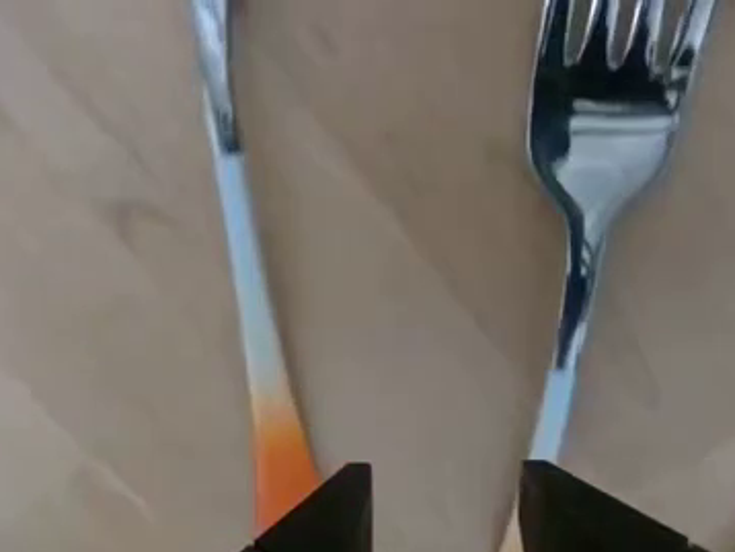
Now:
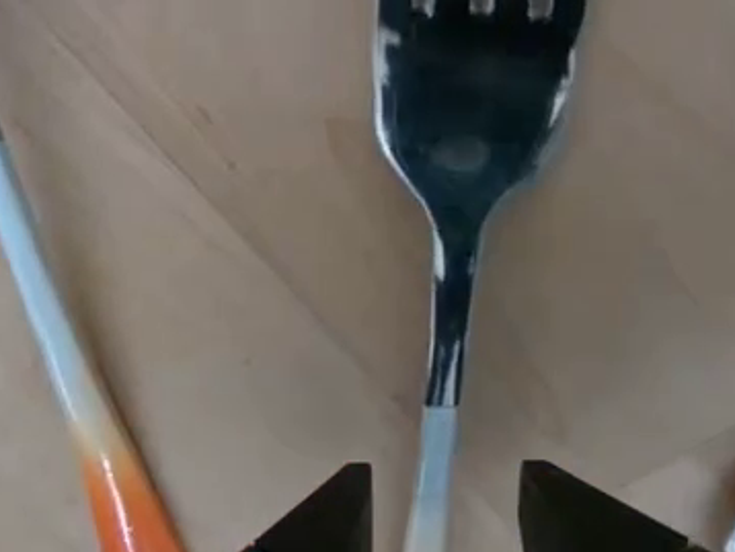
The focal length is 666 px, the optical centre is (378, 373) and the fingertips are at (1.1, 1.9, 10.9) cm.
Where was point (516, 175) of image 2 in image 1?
[635, 189]
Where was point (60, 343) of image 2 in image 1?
[255, 318]
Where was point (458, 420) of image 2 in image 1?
[575, 390]
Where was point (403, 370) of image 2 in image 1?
[532, 348]
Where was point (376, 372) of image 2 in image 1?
[510, 348]
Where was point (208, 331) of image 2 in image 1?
[375, 313]
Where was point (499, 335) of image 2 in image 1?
[614, 319]
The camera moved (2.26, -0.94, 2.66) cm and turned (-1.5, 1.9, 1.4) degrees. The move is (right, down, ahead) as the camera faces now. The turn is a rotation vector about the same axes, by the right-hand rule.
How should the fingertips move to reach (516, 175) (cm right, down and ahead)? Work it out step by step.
Match in image 1: (635, 189)
Lens distortion: small
Corrected for the turn = (635, 189) rotated by (1.5, -1.9, -1.4) degrees = (607, 166)
Disparity in x = 607 - 516 = 91 px
Pixels from centre = 607 - 378 = 229 px
Depth = (focal length × move right - pixels from centre × move ahead) / disparity = (666 × 2.26 - 229 × 2.66) / 91 = (1505.16 - 609.14) / 91 = 896.02 / 91 = 9.8 cm
Right of the camera = (x - centre x) × depth / focal length = (516 - 378) × 9.8 / 666 = 2.0 cm
Down from the camera = (y - centre y) × depth / focal length = (175 - 373) × 9.8 / 666 = -2.9 cm
From the fingertips = (right, down, depth) - fingertips = (2.0, -2.9, 9.8) - (1.1, 1.9, 10.9) = (0.9, -4.8, -1.1) cm
Is that point where the fingertips would close? no
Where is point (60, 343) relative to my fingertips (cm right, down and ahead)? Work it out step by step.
Match in image 1: (255, 318)
Lens distortion: small
Corrected for the turn = (255, 318) rotated by (1.5, -1.9, -1.4) degrees = (230, 303)
Disparity in x = 230 - 60 = 170 px
Pixels from centre = 230 - 378 = -148 px
Depth = (focal length × move right - pixels from centre × move ahead) / disparity = (666 × 2.26 - (-148) × 2.66) / 170 = (1505.16 - (-393.68)) / 170 = 1898.84 / 170 = 11.2 cm
Right of the camera = (x - centre x) × depth / focal length = (60 - 378) × 11.2 / 666 = -5.3 cm
Down from the camera = (y - centre y) × depth / focal length = (343 - 373) × 11.2 / 666 = -0.5 cm
From the fingertips = (right, down, depth) - fingertips = (-5.3, -0.5, 11.2) - (1.1, 1.9, 10.9) = (-6.4, -2.4, 0.3) cm
Is that point where the fingertips would close? no
